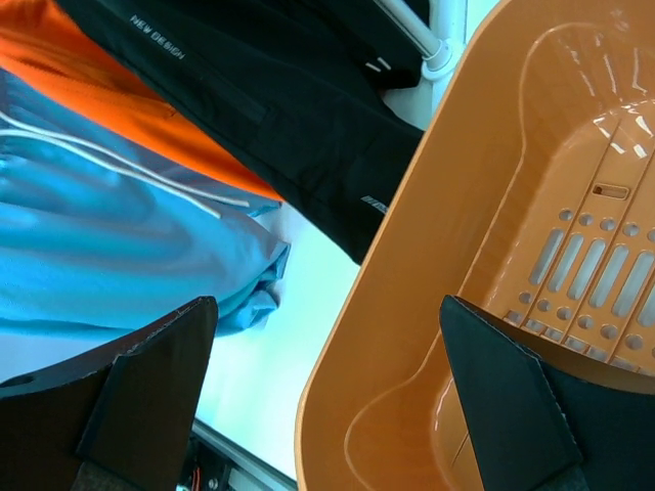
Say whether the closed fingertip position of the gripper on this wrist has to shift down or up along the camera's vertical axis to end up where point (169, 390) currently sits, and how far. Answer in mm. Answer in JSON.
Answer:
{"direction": "down", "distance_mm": 18}

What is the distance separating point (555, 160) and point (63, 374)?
1.248ft

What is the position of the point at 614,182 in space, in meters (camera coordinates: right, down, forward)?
(0.225, -0.054, 0.315)

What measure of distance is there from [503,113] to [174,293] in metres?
0.441

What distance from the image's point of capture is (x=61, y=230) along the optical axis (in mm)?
460

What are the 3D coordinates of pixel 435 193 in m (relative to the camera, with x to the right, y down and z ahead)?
(0.074, -0.040, 0.287)

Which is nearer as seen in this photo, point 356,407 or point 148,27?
point 148,27

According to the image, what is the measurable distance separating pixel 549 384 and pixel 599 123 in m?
0.340

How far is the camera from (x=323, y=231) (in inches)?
14.42

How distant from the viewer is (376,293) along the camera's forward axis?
0.282 meters

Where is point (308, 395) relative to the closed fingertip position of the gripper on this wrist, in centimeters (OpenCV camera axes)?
(-1.4, 7.9, 12.1)

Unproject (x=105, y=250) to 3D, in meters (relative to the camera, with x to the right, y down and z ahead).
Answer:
(-0.278, 0.000, 0.490)

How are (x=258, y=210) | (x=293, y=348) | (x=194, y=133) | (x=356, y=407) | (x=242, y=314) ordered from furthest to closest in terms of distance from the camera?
(x=258, y=210) > (x=242, y=314) > (x=293, y=348) > (x=194, y=133) > (x=356, y=407)

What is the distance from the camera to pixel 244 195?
612 mm

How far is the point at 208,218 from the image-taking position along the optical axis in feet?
1.904

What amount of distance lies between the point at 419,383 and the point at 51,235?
430 mm

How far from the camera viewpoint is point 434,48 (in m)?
0.466

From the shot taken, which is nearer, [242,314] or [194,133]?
[194,133]

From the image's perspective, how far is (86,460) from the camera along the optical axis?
71mm

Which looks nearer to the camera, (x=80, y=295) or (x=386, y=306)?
(x=386, y=306)

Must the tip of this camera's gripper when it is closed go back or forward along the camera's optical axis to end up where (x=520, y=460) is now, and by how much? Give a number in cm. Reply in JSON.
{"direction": "back", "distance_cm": 6.2}

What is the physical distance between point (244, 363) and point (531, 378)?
587 millimetres

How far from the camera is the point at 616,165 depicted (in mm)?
318

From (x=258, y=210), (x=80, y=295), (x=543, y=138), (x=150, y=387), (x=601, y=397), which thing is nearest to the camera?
(x=601, y=397)

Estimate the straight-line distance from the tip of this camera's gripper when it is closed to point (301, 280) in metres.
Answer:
0.439

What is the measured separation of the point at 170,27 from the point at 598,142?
0.340 m

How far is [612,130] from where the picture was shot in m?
0.325
